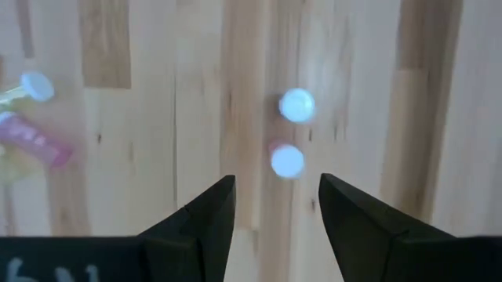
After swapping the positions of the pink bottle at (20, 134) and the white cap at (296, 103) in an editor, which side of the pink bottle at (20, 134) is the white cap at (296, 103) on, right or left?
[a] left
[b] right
a
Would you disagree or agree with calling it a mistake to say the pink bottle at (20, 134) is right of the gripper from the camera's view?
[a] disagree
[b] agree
b
